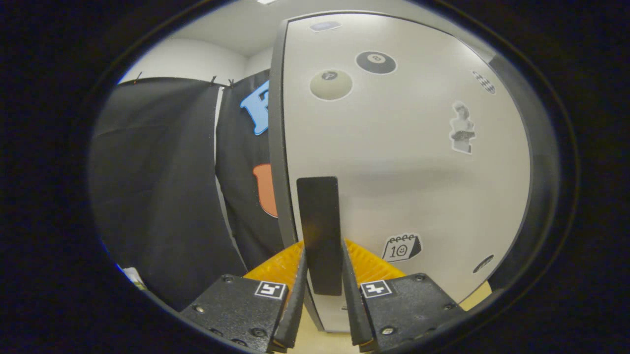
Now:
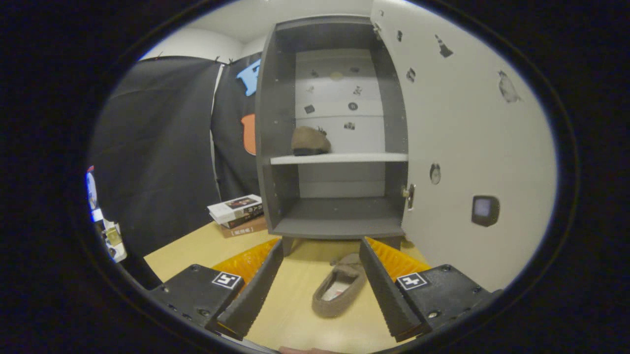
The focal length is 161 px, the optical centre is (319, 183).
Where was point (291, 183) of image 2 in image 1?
hidden
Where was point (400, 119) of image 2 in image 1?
hidden
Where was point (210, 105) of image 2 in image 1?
[212, 146]
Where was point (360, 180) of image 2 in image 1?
hidden
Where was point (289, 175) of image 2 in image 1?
hidden
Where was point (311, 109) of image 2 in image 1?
hidden
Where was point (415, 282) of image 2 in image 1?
on the gripper
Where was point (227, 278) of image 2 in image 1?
on the gripper
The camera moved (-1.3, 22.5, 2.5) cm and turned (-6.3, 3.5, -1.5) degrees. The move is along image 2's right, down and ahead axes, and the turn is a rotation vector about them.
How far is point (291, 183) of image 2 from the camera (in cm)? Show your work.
Same point in image 1: hidden, so can't triangulate
Depth by eye ≈ 53.3 cm
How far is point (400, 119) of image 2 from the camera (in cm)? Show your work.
Same point in image 1: hidden, so can't triangulate
Depth by eye ≈ 36.2 cm
